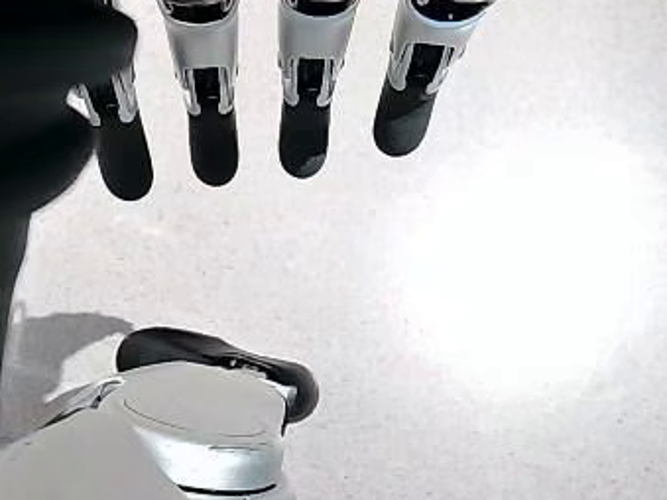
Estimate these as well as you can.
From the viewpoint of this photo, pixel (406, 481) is 59.4 cm away.
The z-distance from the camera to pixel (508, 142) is 63.0 cm.
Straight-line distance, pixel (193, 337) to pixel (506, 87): 39.9 cm.
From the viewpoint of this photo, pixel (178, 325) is 61.3 cm away.
